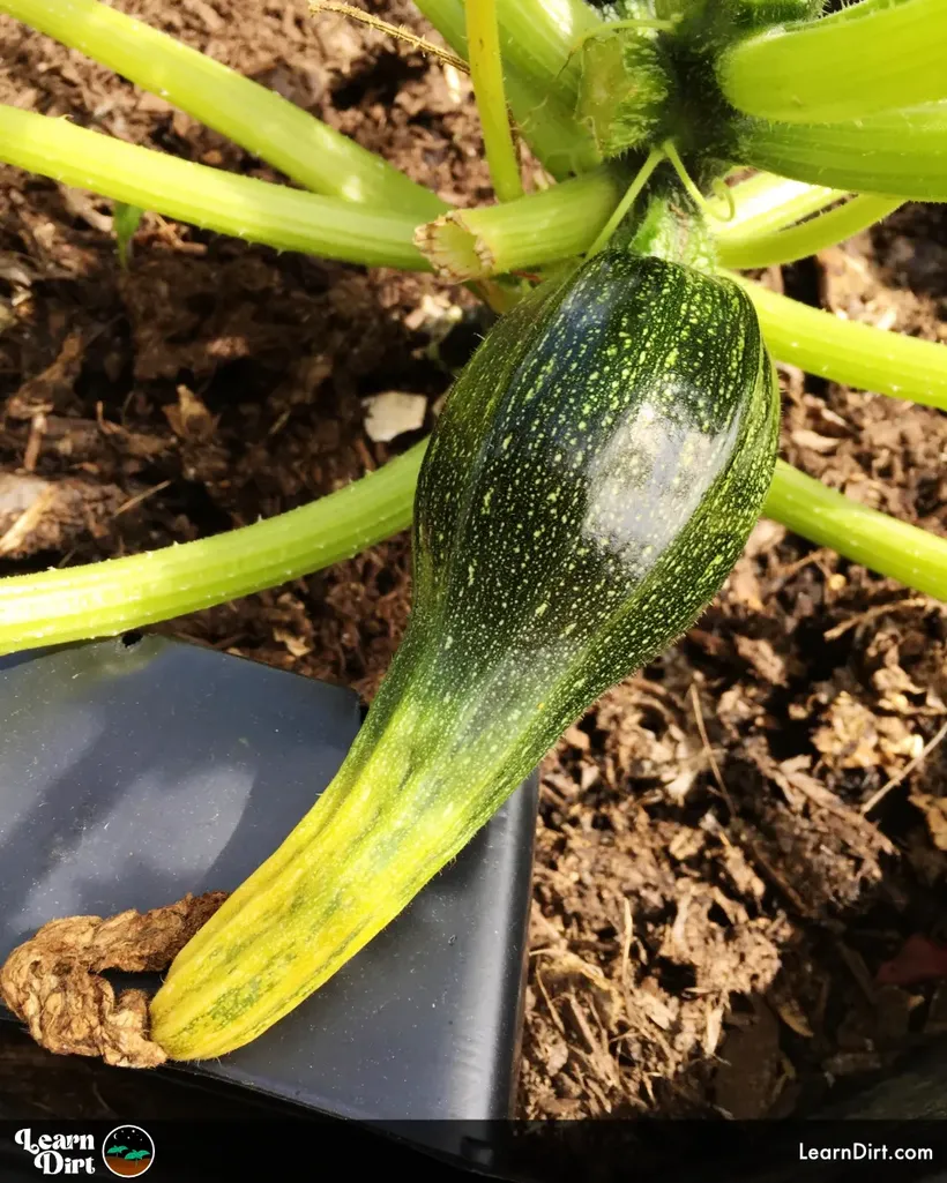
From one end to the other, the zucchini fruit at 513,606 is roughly fifteen centimetres.
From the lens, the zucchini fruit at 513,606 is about twenty-three centimetres away.
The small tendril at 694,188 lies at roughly twenty-six centimetres from the camera.
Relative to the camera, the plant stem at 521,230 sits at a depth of twenty-five centimetres.
